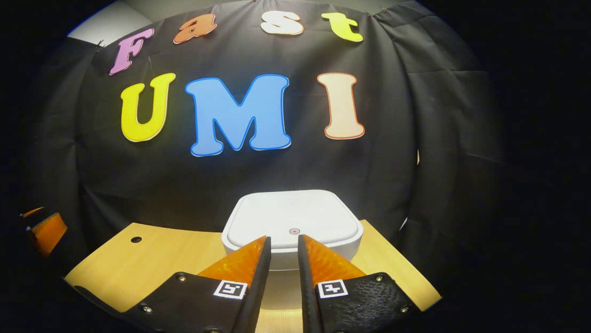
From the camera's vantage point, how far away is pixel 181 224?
1.746 ft

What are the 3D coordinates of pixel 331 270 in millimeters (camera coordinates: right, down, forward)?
(23, 72, 83)

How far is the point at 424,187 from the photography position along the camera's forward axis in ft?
1.96

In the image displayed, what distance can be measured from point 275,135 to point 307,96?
195 mm

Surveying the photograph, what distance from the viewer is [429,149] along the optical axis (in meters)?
0.56

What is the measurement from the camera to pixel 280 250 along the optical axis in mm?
174

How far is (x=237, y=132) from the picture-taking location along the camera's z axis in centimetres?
51.9

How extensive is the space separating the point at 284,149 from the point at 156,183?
511 millimetres

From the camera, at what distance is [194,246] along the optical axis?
17.55 inches

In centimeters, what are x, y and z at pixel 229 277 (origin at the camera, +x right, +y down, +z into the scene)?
(-3.6, 7.2, 7.1)

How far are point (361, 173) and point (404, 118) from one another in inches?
13.80

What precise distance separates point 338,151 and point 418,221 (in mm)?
552

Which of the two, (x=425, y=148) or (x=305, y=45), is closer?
(x=305, y=45)

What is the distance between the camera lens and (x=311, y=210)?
0.28 metres

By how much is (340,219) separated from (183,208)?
0.57 m

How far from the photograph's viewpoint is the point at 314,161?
1.966 ft

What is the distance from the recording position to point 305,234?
0.20 m

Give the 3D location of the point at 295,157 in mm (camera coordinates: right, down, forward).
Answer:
(-1, -35, 582)

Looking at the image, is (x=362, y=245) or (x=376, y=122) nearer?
(x=362, y=245)

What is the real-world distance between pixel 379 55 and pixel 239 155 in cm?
80.4

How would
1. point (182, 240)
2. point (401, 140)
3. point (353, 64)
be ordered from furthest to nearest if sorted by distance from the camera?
point (401, 140)
point (353, 64)
point (182, 240)

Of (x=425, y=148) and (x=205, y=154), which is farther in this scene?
(x=425, y=148)

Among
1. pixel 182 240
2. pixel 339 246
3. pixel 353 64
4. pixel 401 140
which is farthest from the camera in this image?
pixel 401 140
